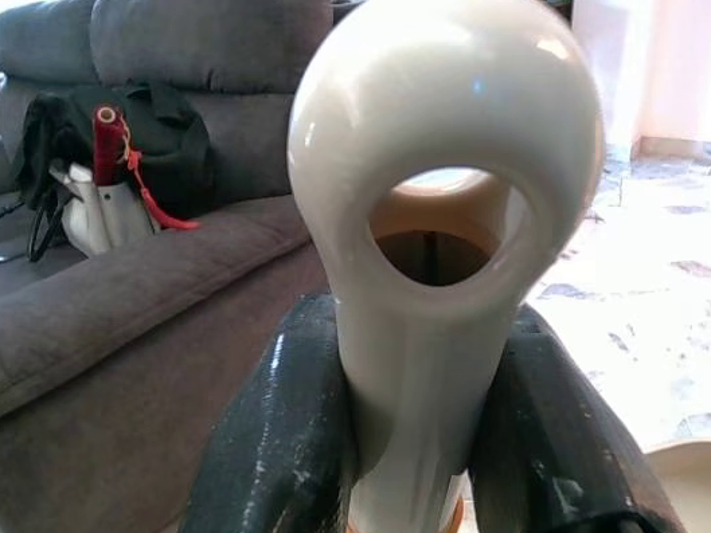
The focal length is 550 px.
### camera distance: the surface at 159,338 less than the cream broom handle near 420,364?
No.

